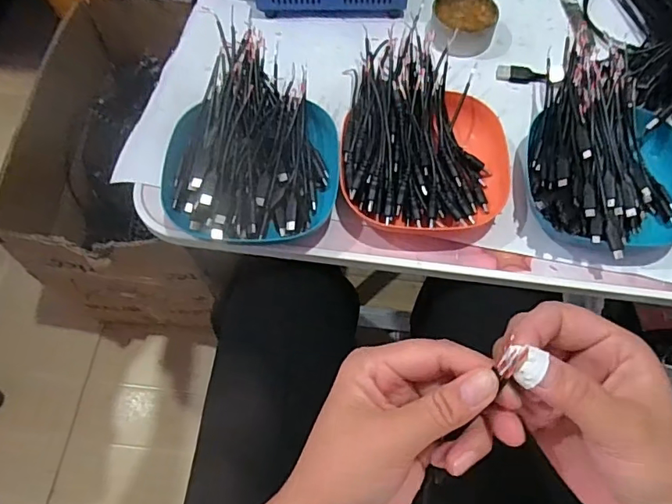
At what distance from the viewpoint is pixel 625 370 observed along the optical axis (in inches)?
9.32

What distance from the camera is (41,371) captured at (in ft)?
3.142

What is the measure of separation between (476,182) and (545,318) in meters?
0.212

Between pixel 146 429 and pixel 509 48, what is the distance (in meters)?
0.803

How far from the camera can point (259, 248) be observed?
1.368 feet

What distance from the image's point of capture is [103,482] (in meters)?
0.858

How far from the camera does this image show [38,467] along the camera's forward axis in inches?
34.68

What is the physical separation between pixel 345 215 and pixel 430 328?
13.2 cm

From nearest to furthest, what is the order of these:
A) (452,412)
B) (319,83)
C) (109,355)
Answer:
(452,412)
(319,83)
(109,355)

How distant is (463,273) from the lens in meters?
0.415

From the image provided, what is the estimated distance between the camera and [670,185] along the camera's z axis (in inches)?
16.56

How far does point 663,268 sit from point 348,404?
0.313 meters

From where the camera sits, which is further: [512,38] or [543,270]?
[512,38]

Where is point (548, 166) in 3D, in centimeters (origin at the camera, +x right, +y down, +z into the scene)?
(17.2, -6.8, 40.8)

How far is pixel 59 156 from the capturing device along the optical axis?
834mm

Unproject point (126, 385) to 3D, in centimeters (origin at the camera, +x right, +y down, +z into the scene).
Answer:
(-35.4, 23.3, 90.8)

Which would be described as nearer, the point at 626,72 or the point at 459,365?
the point at 459,365

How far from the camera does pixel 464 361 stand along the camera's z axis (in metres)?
0.243

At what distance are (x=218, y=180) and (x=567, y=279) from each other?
291 mm

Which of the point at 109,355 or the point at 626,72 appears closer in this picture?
the point at 626,72

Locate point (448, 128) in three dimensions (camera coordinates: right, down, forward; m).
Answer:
(0.100, -0.105, 0.449)

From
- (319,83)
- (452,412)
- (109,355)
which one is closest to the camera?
(452,412)

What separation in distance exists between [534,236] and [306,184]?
0.195 m
